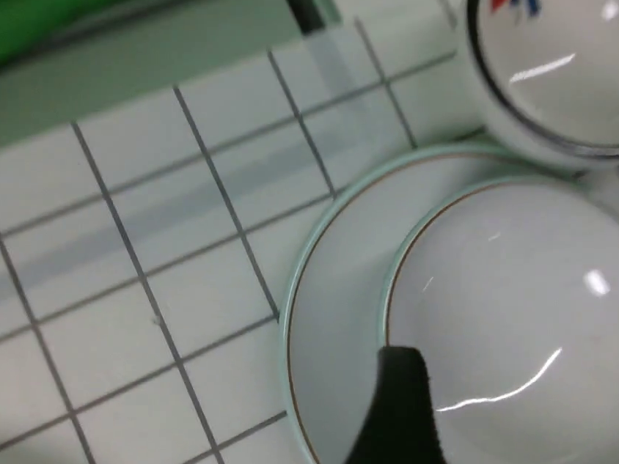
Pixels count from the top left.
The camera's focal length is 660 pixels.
Measured point to point, the surface at (360,158) and the surface at (75,19) are 144 millimeters apart.
In this image, the depth of the surface at (360,158) is roughly 321 millimeters.
As far as I can tell, the surface at (230,447) is 285 millimeters from the camera.
The depth at the surface at (151,284) is 295 millimeters.
From the viewpoint of this photo, the surface at (257,459) is 286 millimeters away.
The 3D distance between the surface at (230,447) and the surface at (81,93) comes to 172 millimeters.
